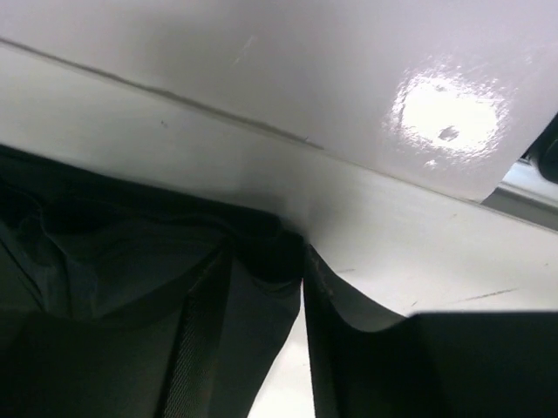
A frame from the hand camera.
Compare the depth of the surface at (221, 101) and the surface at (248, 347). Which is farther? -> The surface at (248, 347)
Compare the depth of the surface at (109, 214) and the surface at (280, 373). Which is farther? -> The surface at (280, 373)
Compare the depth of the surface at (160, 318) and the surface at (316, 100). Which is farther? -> The surface at (316, 100)
